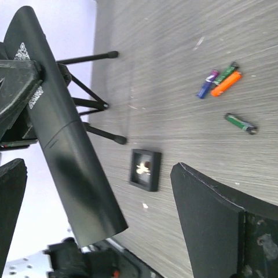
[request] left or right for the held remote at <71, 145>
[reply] left
